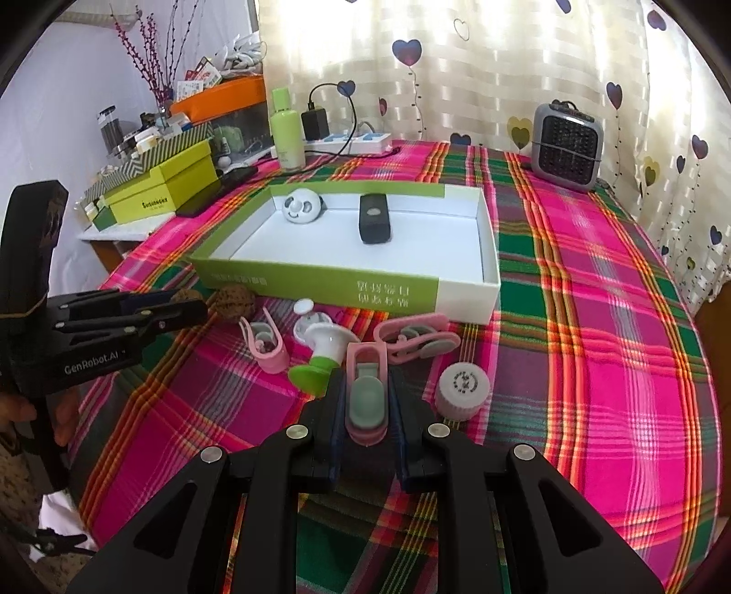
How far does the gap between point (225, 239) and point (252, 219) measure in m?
0.05

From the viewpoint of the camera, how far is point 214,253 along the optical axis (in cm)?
23.6

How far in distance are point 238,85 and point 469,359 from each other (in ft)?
2.27

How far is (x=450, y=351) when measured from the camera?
0.17 meters

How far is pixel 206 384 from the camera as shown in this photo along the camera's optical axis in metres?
0.17

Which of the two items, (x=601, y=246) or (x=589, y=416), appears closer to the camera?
(x=589, y=416)

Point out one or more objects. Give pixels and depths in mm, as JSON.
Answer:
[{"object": "pink clip", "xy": [365, 392], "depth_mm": 110}, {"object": "white cap", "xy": [461, 389], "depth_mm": 129}]

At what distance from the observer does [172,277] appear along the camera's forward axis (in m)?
0.26

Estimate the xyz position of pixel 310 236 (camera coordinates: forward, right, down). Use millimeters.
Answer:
(271, -52, -70)

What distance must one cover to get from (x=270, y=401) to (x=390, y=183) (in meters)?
0.23

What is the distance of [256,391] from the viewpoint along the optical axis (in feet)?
0.52

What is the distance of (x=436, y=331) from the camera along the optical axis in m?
0.16

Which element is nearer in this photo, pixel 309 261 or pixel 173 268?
pixel 309 261

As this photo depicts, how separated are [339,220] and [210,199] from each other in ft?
0.83

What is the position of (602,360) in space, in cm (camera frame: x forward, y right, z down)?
(13.9, 16.5, 3.7)

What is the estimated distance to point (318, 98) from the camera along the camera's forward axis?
1.797 feet

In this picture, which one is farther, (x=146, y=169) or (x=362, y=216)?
(x=146, y=169)

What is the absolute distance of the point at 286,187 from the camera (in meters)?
0.30
